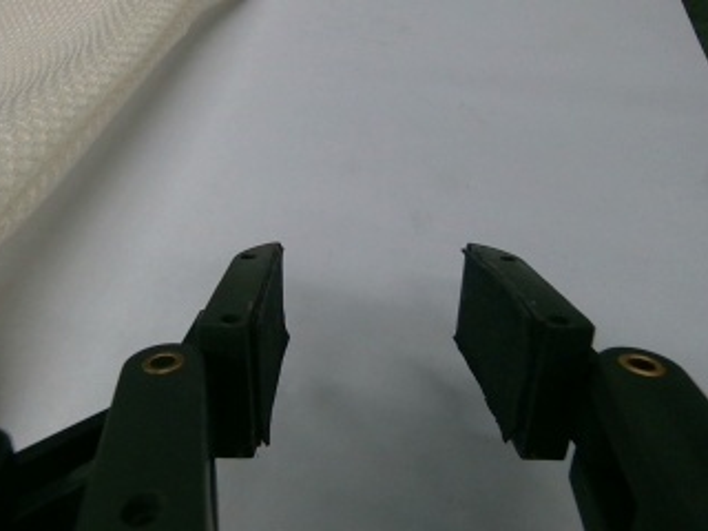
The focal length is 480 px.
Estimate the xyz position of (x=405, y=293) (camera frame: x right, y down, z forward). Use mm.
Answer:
(14, 8, 135)

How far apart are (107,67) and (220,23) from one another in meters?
0.07

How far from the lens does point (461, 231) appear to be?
0.15 meters

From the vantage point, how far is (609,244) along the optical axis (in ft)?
0.47

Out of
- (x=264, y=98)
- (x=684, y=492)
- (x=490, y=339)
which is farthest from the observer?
(x=264, y=98)

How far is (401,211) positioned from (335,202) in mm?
21

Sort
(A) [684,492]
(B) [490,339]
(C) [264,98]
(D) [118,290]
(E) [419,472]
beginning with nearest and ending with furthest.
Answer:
1. (A) [684,492]
2. (B) [490,339]
3. (E) [419,472]
4. (D) [118,290]
5. (C) [264,98]

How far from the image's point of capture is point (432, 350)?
0.12 meters

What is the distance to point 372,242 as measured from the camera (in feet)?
0.48

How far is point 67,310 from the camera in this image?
0.435 feet

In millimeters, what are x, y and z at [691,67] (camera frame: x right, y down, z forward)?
(133, -78, 195)

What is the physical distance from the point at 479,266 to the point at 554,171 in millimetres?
90

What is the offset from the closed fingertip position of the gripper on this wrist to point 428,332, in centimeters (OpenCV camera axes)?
(1.6, 1.1, 1.5)

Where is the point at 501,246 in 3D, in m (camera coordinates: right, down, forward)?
(0.043, -0.006, 0.143)

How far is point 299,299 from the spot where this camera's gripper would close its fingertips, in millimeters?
29

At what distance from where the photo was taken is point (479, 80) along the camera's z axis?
0.19 metres

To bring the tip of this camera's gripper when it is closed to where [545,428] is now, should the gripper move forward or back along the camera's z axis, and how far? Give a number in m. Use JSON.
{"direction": "back", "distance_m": 0.038}

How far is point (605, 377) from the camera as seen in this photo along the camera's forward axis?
0.07 metres

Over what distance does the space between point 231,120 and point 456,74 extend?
0.09 m

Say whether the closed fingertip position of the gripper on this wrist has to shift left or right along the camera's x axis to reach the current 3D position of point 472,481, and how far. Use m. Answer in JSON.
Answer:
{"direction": "right", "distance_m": 0.023}

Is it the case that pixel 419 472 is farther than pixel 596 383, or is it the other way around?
pixel 419 472

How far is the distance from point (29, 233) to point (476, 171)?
0.481 feet

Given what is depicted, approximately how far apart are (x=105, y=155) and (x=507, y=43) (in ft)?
0.55

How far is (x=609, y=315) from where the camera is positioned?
130 mm

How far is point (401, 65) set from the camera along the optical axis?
0.649 feet

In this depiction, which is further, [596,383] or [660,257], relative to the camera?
[660,257]

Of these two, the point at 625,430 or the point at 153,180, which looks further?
the point at 153,180
